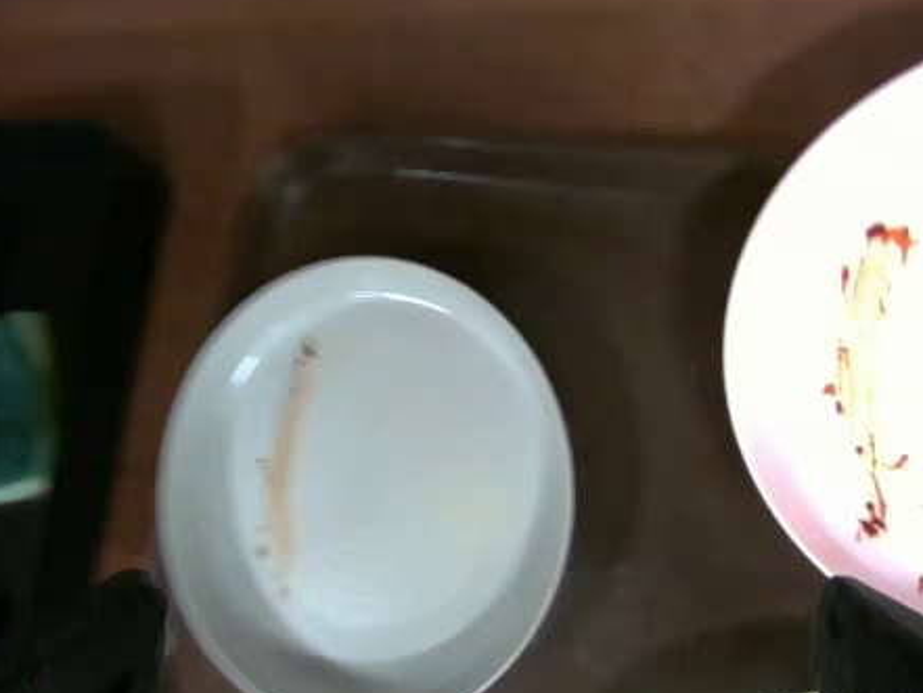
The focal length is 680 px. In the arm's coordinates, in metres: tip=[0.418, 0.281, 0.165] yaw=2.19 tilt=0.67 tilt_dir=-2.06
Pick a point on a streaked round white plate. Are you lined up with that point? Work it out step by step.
Streaked round white plate: at (367, 511)
Where the gripper would land if it went straight down: (640, 523)
Offset right in the picture ≈ -0.114 m
Offset up in the picture ≈ 0.002 m
Picture right, in the arm's axes = (cos(yaw), sin(yaw)) = (cos(2.19), sin(2.19)) = (-0.580, 0.814)
Picture up, in the arm's axes = (-sin(yaw), cos(yaw)) = (-0.814, -0.580)
Move = offset right × picture right + offset up × picture up = -0.114 × (-0.580, 0.814) + 0.002 × (-0.814, -0.580) = (0.064, -0.094) m
Goal = tip + move = (0.418, 0.281) + (0.064, -0.094) = (0.482, 0.187) m
Distance to move = √(0.064² + (-0.094)²) = 0.114 m
Lined up (within 0.02 m)? 0.114 ≥ 0.02, so no
